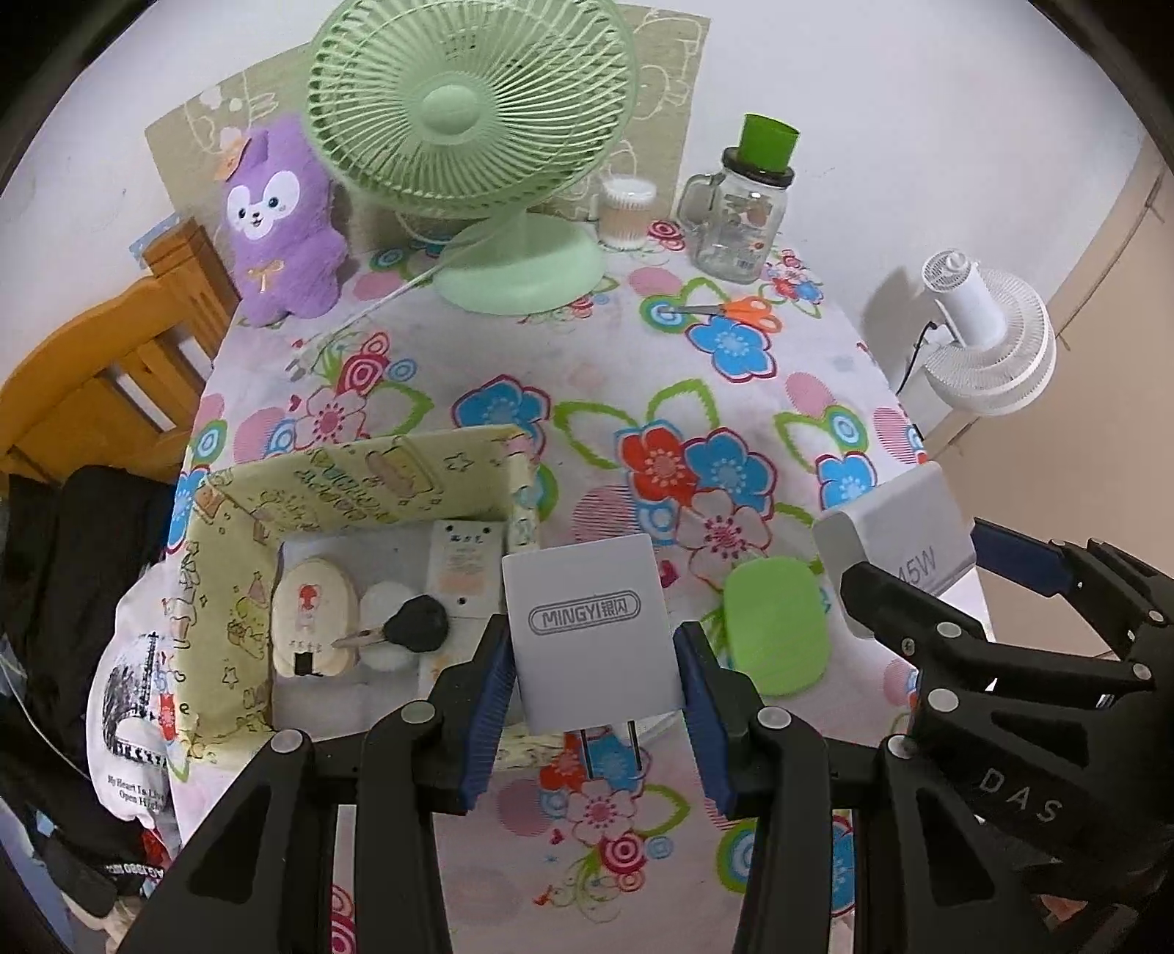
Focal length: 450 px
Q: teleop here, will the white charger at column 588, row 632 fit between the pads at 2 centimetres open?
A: no
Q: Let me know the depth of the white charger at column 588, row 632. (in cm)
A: I'd say 10.4 centimetres.
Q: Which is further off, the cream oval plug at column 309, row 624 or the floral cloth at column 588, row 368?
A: Probably the floral cloth.
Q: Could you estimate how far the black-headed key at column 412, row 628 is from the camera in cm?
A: 22.5 centimetres from the camera.
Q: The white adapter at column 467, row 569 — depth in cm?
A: Roughly 25.0 centimetres.
